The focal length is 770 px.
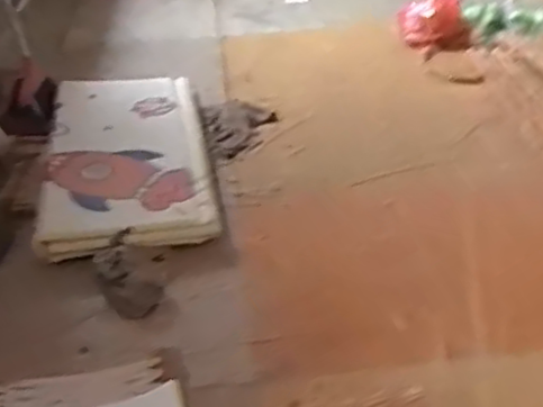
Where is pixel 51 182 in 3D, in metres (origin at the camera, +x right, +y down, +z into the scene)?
(-0.463, -0.044, 1.648)

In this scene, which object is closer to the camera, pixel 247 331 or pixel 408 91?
pixel 247 331

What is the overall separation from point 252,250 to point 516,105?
2.874 feet

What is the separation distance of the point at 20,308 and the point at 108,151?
1.824 feet

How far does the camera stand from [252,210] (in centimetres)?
173.7

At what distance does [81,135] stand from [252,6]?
1096 mm

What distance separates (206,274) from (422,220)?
18.83 inches

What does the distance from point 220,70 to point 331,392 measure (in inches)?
54.61

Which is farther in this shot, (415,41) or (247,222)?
(415,41)

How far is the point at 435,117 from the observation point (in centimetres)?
208.3

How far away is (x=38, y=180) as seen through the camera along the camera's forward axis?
1656 millimetres

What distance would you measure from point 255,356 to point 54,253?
0.452 metres

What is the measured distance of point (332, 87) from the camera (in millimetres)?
2283

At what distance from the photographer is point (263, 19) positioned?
8.909ft

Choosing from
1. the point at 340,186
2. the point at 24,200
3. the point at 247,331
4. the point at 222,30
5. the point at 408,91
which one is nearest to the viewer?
the point at 247,331

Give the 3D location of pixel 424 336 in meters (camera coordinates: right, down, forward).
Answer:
(0.267, 0.233, 1.343)

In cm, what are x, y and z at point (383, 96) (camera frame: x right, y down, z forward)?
(32.5, -31.0, 222.9)

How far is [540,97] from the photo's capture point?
6.626 ft

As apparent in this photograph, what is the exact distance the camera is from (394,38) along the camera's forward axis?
2459mm

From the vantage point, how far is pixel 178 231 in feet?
5.089

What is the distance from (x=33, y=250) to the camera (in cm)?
149.9

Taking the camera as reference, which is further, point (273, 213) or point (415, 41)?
point (415, 41)

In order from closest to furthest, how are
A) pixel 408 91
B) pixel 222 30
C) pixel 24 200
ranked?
pixel 24 200 < pixel 408 91 < pixel 222 30
